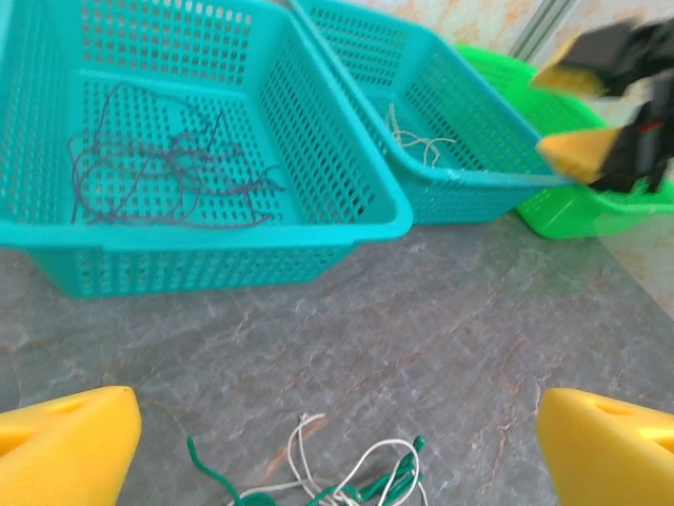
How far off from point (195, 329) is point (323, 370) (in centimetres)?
9.9

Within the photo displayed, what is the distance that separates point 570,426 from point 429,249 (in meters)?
0.375

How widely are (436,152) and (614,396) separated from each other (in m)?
0.362

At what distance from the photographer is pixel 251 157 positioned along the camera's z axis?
1.430ft

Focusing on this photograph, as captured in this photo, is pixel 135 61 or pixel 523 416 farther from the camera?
pixel 135 61

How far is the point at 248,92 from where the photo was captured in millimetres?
501

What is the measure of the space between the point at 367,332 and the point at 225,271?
0.432ft

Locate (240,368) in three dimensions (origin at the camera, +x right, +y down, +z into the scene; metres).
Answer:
(-0.064, 0.080, 0.289)

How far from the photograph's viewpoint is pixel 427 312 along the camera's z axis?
389mm

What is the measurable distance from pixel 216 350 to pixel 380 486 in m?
0.142

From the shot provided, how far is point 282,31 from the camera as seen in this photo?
46.4 centimetres

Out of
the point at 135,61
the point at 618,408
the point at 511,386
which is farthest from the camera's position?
the point at 135,61

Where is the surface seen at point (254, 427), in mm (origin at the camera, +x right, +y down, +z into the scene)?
(-50, 112, 267)

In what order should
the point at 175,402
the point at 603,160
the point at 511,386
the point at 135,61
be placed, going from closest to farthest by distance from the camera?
1. the point at 175,402
2. the point at 603,160
3. the point at 511,386
4. the point at 135,61

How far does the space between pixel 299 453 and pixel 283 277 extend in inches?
5.07

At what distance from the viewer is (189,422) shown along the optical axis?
25.5 cm

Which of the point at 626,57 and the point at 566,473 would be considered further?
the point at 626,57

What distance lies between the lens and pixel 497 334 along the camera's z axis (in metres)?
0.405

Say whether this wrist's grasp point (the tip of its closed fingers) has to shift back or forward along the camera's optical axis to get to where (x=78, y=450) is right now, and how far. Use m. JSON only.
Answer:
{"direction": "back", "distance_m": 0.019}

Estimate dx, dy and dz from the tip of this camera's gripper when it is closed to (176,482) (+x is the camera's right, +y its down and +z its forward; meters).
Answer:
(-0.089, 0.095, 0.139)

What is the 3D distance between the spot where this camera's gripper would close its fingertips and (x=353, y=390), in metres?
0.227

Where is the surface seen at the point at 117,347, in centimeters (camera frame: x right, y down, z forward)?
(-14.0, 6.1, 26.8)

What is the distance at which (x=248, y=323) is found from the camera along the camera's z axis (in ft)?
1.031

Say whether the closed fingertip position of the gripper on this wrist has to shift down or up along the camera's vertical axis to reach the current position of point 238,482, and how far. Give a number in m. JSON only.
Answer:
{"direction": "down", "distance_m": 0.101}

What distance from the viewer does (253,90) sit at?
50.0cm

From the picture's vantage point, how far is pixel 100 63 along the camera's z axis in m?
0.427

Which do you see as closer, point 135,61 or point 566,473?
point 566,473
